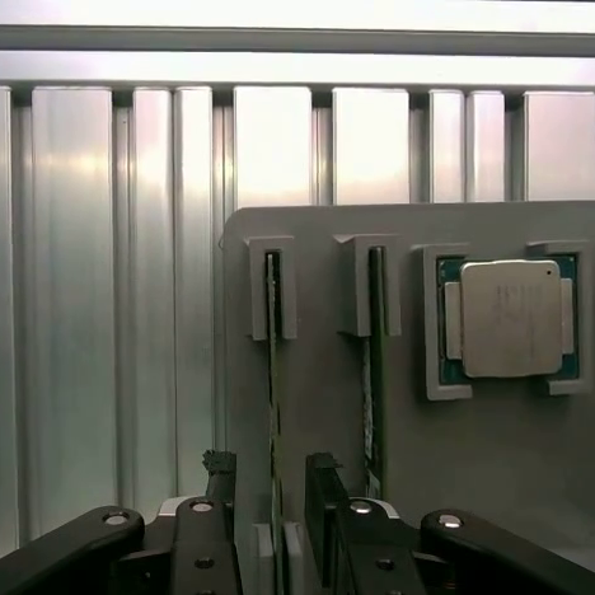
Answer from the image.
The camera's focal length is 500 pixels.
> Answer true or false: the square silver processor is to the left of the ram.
False
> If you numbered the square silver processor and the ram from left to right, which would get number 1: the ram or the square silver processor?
The ram
